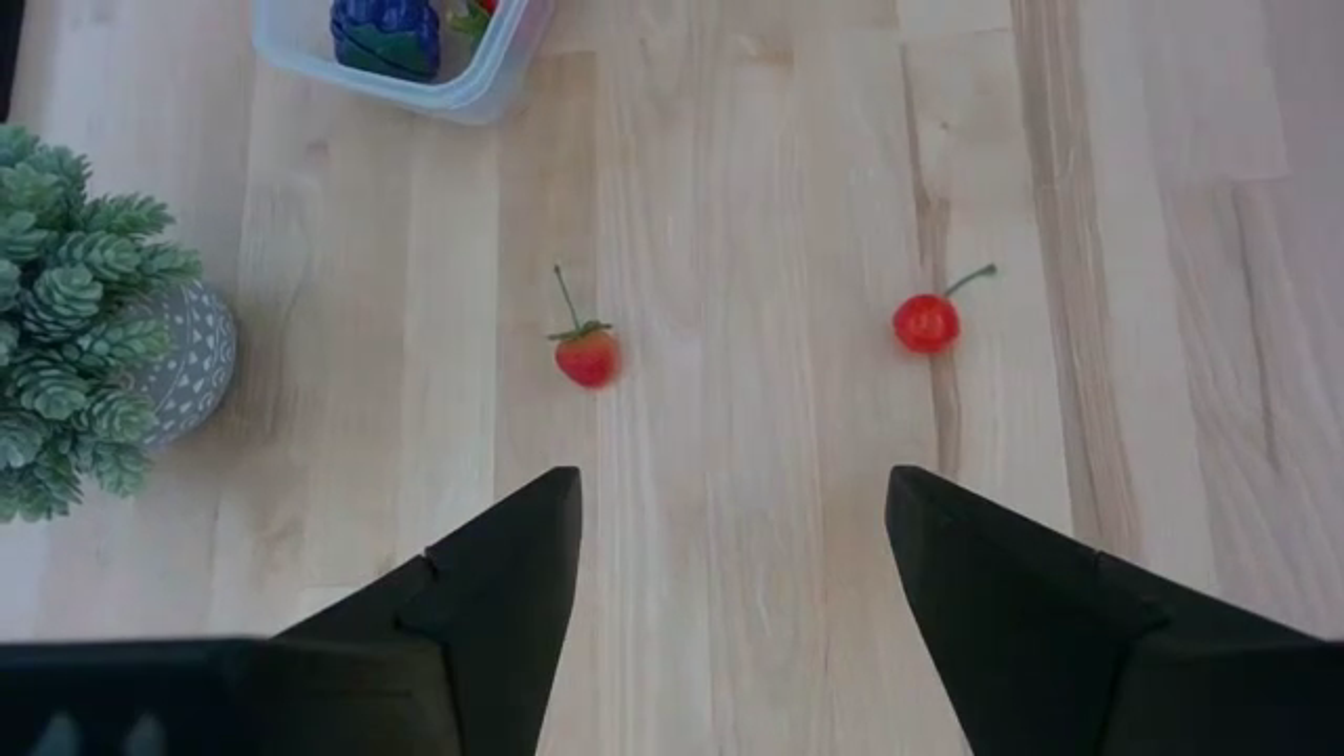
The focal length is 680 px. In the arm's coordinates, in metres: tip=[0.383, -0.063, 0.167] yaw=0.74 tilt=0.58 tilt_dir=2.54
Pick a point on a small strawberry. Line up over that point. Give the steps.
Small strawberry: pixel (589, 355)
Going straight down, the gripper lands at: (768, 521)
Offset right in the picture ≈ -0.072 m
Offset up in the picture ≈ 0.069 m
Picture right, in the arm's axes = (cos(yaw), sin(yaw)) = (cos(0.74), sin(0.74)) = (0.738, 0.674)
Picture up, in the arm's axes = (-sin(yaw), cos(yaw)) = (-0.674, 0.738)
Move = offset right × picture right + offset up × picture up = -0.072 × (0.738, 0.674) + 0.069 × (-0.674, 0.738) = (-0.100, 0.002) m
Goal = tip + move = (0.383, -0.063) + (-0.100, 0.002) = (0.283, -0.061) m
Distance to move = √((-0.100)² + 0.002²) = 0.100 m
Lined up before moving (within 0.02 m)? 0.100 ≥ 0.02, so no
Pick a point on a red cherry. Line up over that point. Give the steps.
Red cherry: pixel (927, 324)
Going straight down, the gripper lands at: (768, 521)
Offset right in the picture ≈ 0.064 m
Offset up in the picture ≈ 0.073 m
Picture right, in the arm's axes = (cos(yaw), sin(yaw)) = (cos(0.74), sin(0.74)) = (0.738, 0.674)
Picture up, in the arm's axes = (-sin(yaw), cos(yaw)) = (-0.674, 0.738)
Move = offset right × picture right + offset up × picture up = 0.064 × (0.738, 0.674) + 0.073 × (-0.674, 0.738) = (-0.002, 0.097) m
Goal = tip + move = (0.383, -0.063) + (-0.002, 0.097) = (0.381, 0.034) m
Distance to move = √((-0.002)² + 0.097²) = 0.097 m
Lined up before moving (within 0.02 m)? 0.097 ≥ 0.02, so no
